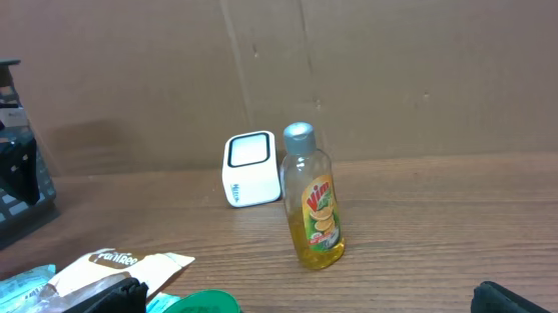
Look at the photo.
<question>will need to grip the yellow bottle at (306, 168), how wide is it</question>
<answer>~5.5 cm</answer>
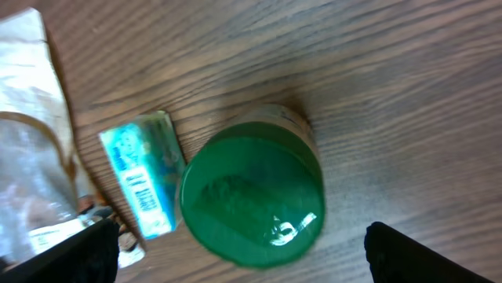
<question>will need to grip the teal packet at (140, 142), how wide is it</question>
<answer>~4.9 cm</answer>
